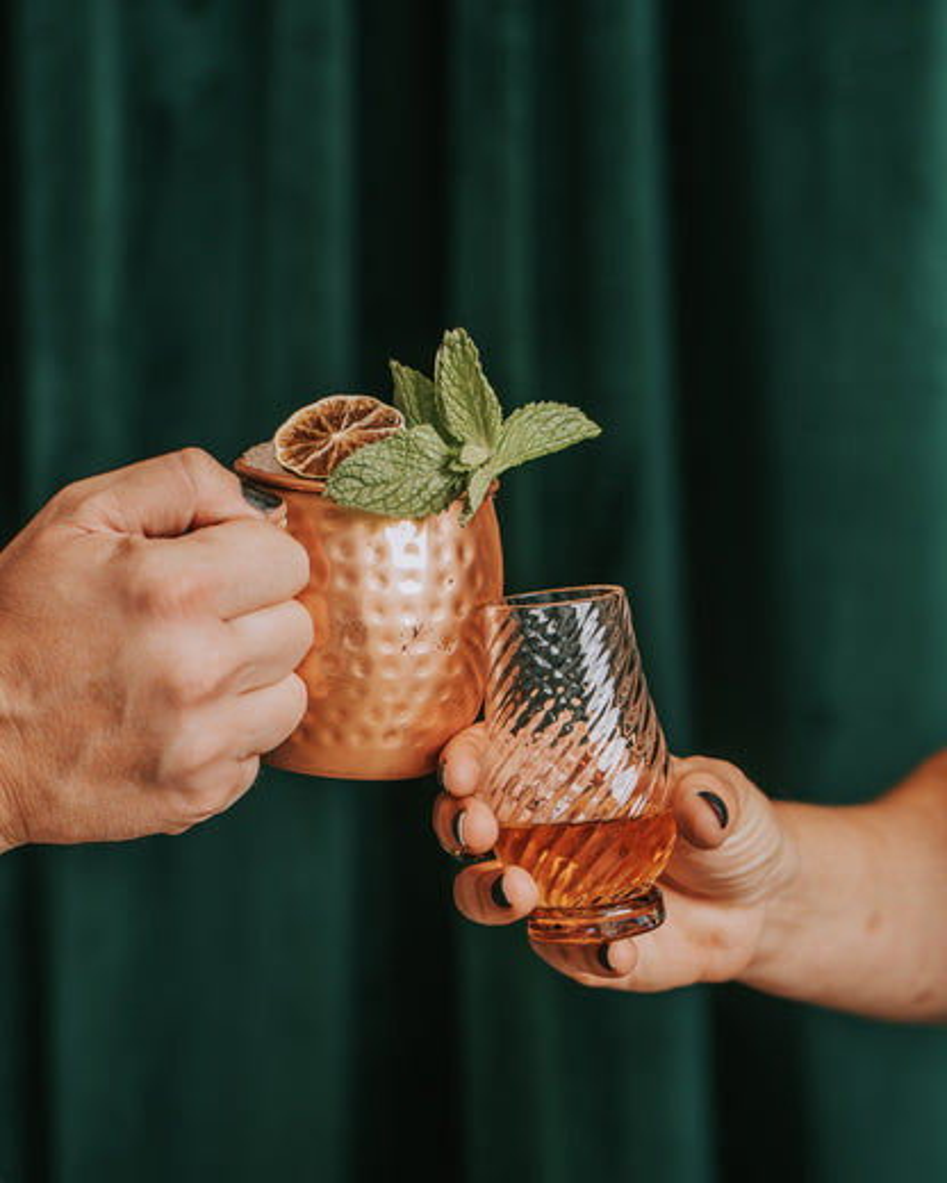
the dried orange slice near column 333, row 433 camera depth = 25.1in
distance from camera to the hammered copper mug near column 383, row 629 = 24.7in
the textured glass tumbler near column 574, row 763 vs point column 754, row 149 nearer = The textured glass tumbler near column 574, row 763
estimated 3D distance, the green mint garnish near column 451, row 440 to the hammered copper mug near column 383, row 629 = 2.6in
